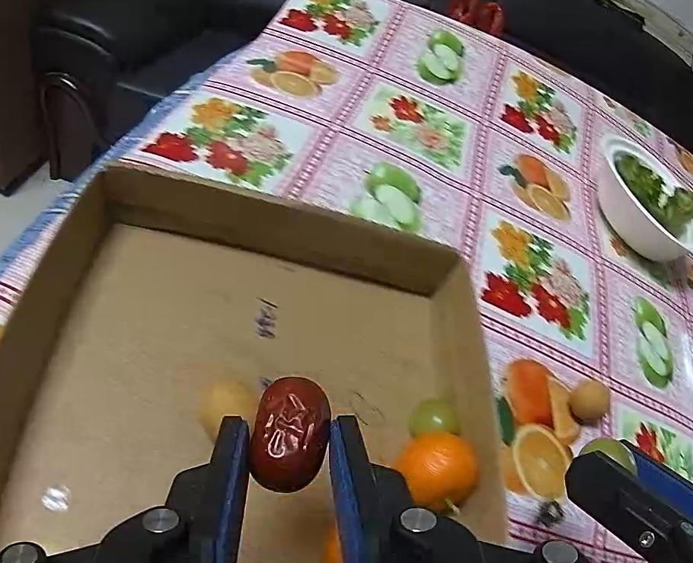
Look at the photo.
1. Please verify whether the lens is less than 10 in from the spot at pixel (496, 467). Format: JSON
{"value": true}
2. Please verify whether the lens is less than 1.6 in from the spot at pixel (474, 539). Format: JSON
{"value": false}
3. Please verify whether the lens is less than 8.2 in from the spot at pixel (556, 260). Format: JSON
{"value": false}
